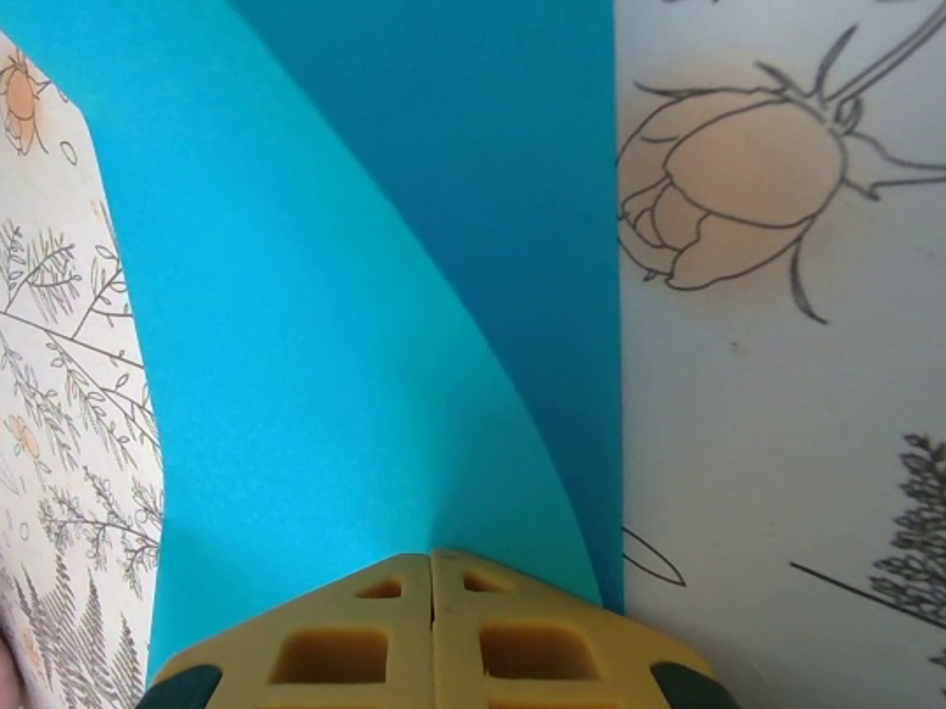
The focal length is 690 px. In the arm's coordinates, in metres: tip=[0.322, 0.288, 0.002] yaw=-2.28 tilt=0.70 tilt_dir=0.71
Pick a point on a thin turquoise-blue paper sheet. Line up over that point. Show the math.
Thin turquoise-blue paper sheet: at (351, 112)
Going straight down, the gripper lands at: (437, 586)
Gap right in the image ≈ -0.012 m
Gap up in the image ≈ 0.061 m
Image right, in the arm's axes = (cos(yaw), sin(yaw)) = (cos(-2.28), sin(-2.28)) = (-0.651, -0.759)
Image up, in the arm's axes = (-sin(yaw), cos(yaw)) = (0.759, -0.651)
Move = gap right × image right + gap up × image up = -0.012 × (-0.651, -0.759) + 0.061 × (0.759, -0.651) = (0.054, -0.031) m
Target = tip + move = (0.322, 0.288) + (0.054, -0.031) = (0.376, 0.257) m
Distance to move = √(0.054² + (-0.031)²) = 0.062 m
Lined up already (within 0.02 m)? 0.062 ≥ 0.02, so no
